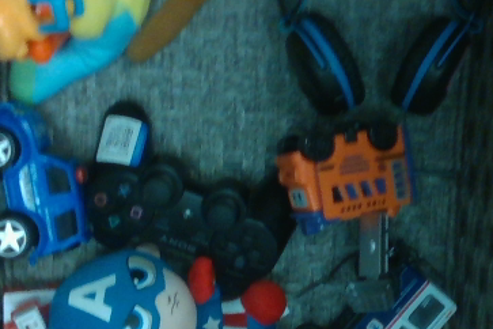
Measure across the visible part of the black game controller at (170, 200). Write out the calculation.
Real span ~ 14.5 cm
Endpoints: (93, 168), (283, 248)
Span in the image = sqrt((283 - 93)**2 + (248 - 168)**2) = 206 px
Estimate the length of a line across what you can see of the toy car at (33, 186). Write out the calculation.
Real span ~ 10.3 cm
Endpoints: (22, 106), (44, 254)
Span in the image = sqrt((44 - 22)**2 + (254 - 106)**2) = 150 px
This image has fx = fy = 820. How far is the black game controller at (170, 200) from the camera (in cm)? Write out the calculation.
Distance from the camera = focal length * real span / span in the image = 820 * 14.5 / 206 = 57.7 cm
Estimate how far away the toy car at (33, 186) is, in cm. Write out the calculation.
Distance from the camera = focal length * real span / span in the image = 820 * 10.3 / 150 = 56.3 cm
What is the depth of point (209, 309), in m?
0.59
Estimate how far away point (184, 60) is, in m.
0.60
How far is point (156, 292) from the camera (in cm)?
55.4
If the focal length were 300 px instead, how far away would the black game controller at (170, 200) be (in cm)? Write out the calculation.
Distance from the camera = focal length * real span / span in the image = 300 * 14.5 / 206 = 21.1 cm
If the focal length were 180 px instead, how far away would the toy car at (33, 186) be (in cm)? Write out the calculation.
Distance from the camera = focal length * real span / span in the image = 180 * 10.3 / 150 = 12.4 cm
